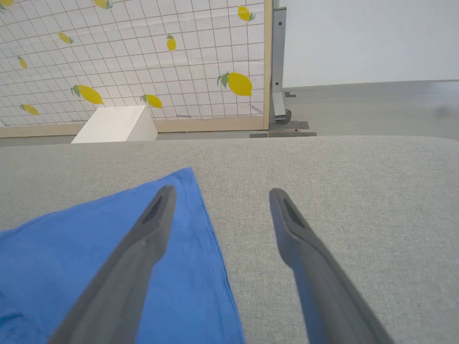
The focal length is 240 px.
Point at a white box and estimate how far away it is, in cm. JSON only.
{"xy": [122, 123], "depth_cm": 86.9}
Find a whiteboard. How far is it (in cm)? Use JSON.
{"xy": [360, 41], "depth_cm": 82.0}
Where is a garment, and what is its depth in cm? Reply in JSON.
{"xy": [16, 281], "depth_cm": 24.4}
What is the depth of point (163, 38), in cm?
73.2
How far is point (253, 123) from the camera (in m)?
0.927
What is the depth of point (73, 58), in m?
0.817
